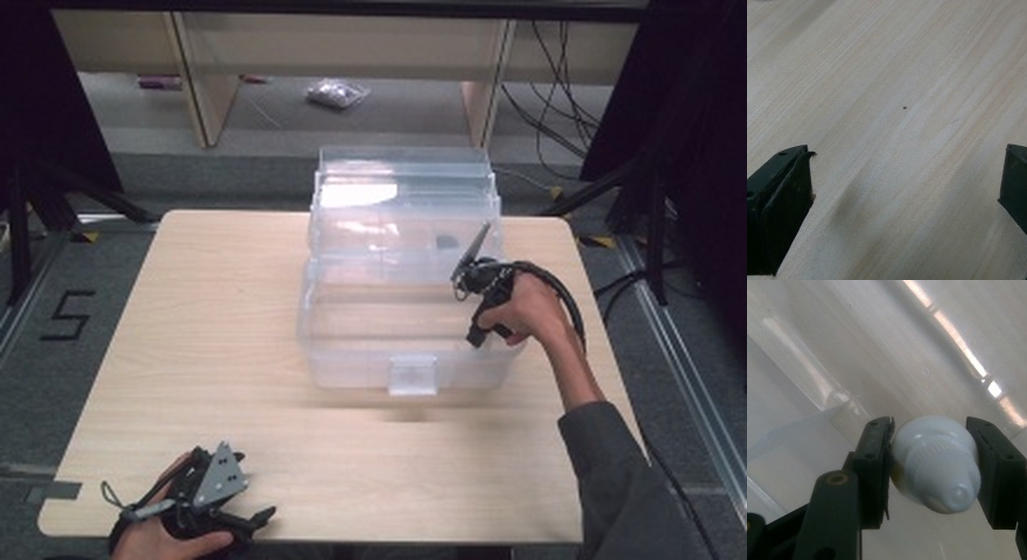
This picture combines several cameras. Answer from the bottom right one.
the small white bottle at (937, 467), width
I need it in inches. Approx. 1.1 inches.
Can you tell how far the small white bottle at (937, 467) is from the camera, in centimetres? Approx. 7.2 centimetres.
